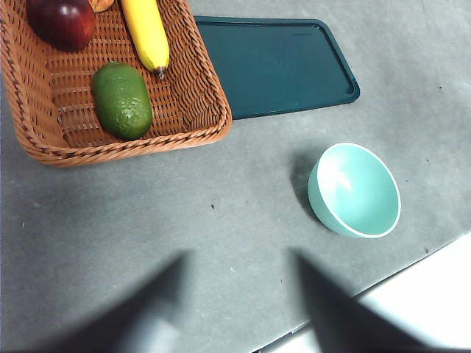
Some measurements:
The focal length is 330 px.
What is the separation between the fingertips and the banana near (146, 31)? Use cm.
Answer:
33.4
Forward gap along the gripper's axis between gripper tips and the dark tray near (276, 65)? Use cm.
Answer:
42.5
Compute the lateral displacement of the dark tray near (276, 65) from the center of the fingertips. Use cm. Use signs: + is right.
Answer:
5.2
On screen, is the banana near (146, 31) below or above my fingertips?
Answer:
above
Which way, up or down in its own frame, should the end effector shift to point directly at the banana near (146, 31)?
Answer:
up
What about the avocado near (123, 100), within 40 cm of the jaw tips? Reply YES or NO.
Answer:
YES
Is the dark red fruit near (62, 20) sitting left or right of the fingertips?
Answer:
left
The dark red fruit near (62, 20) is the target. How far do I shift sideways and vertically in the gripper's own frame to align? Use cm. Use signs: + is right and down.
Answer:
[-17.5, -9.9]
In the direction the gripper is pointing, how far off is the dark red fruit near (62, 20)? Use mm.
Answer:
255
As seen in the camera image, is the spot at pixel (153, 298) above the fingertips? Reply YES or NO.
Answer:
NO
